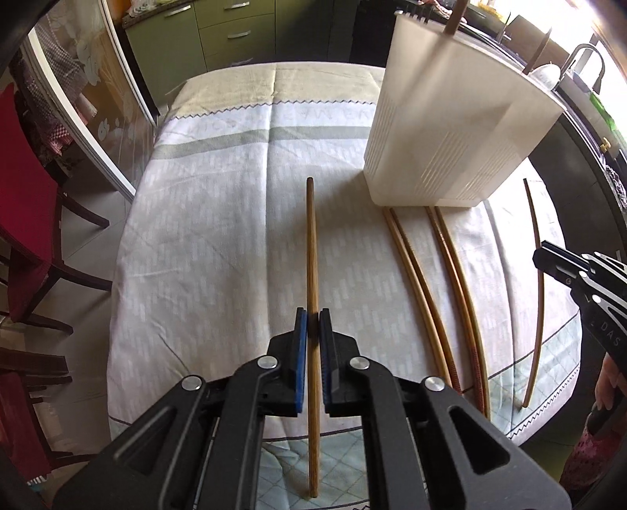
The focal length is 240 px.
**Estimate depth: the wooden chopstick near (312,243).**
14.8 centimetres.

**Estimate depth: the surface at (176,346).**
16.2 centimetres.

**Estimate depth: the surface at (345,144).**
23.6 centimetres.

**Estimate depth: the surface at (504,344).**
17.4 centimetres.

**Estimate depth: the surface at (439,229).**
20.9 centimetres.

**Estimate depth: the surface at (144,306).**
16.9 centimetres.

